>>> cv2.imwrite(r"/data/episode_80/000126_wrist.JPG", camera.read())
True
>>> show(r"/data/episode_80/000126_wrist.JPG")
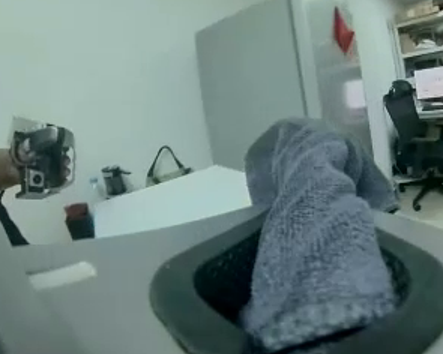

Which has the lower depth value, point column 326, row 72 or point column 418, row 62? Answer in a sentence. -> Point column 326, row 72 is closest.
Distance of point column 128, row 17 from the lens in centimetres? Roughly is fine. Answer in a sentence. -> That's 83cm.
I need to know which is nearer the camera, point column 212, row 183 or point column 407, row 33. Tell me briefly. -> Looks like point column 212, row 183.
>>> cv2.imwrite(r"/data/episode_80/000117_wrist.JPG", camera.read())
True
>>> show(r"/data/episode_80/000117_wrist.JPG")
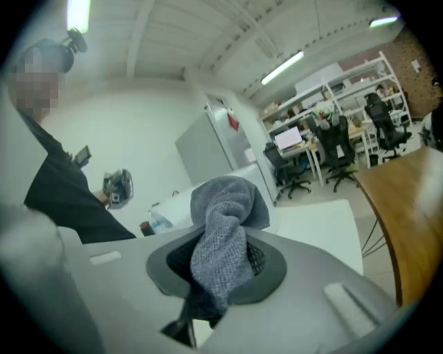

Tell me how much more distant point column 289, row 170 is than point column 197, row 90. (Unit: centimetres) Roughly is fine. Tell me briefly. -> About 39cm further away.
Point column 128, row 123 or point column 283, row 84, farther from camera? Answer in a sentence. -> Point column 283, row 84, it's more distant.
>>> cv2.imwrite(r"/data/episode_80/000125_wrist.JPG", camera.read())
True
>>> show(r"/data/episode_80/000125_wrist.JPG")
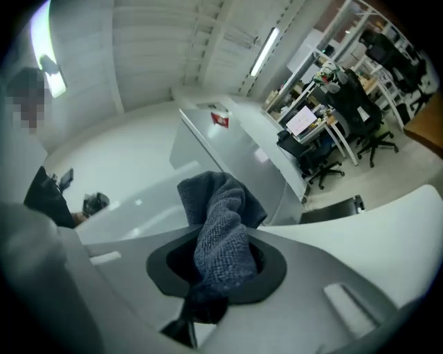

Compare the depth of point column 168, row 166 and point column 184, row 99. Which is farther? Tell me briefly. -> Probably point column 184, row 99.
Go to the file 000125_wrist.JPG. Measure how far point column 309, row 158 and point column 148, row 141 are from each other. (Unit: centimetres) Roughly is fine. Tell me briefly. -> Just about 213cm.
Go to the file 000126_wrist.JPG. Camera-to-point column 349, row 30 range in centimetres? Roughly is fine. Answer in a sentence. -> It's about 58cm away.
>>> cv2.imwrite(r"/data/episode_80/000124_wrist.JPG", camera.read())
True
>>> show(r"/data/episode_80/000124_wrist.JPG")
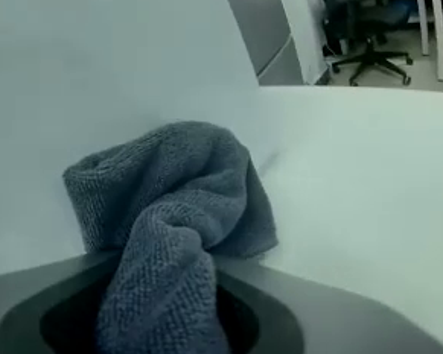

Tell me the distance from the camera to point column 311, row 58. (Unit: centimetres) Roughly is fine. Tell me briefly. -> Approximately 157cm.
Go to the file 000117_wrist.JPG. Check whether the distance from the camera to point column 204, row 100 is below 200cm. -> Yes.
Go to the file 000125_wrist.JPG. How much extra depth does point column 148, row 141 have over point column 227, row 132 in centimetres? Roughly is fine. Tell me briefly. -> Just about 40cm.
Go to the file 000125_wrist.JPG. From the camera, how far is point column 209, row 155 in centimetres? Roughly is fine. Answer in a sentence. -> It's roughly 55cm from the lens.
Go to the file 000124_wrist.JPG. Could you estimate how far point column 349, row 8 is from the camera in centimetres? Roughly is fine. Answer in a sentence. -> That's 118cm.
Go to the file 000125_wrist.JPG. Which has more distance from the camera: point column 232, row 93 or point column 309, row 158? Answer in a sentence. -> My answer is point column 232, row 93.
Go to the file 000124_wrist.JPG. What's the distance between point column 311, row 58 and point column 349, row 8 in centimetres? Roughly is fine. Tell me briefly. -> About 45cm.
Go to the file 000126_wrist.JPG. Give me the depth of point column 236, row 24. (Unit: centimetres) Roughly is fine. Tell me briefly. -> Estimated at 66cm.
